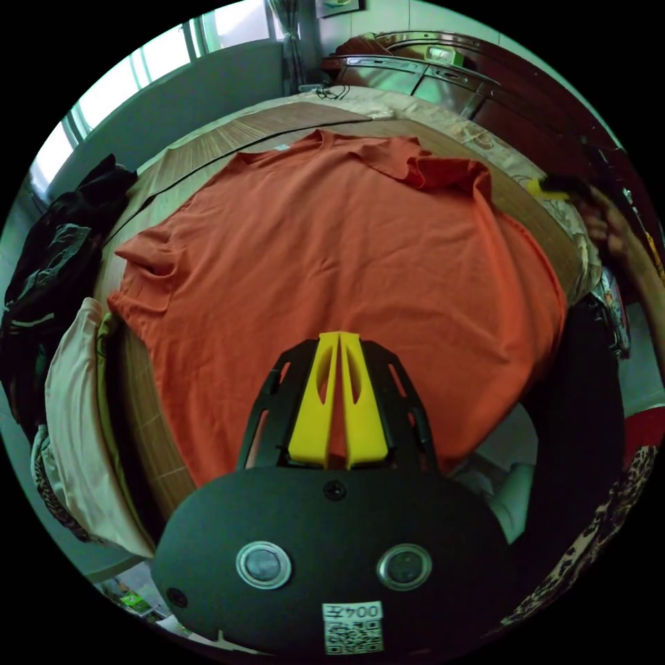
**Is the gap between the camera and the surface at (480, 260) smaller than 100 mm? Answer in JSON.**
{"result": false}

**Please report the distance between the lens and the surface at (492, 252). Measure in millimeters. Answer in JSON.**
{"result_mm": 272}

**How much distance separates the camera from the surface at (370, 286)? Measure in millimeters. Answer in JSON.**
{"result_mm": 260}

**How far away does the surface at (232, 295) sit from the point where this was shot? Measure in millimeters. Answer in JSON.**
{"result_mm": 259}

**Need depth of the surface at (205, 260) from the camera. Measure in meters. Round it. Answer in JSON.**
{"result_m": 0.28}

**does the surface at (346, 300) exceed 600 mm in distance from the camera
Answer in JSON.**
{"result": false}

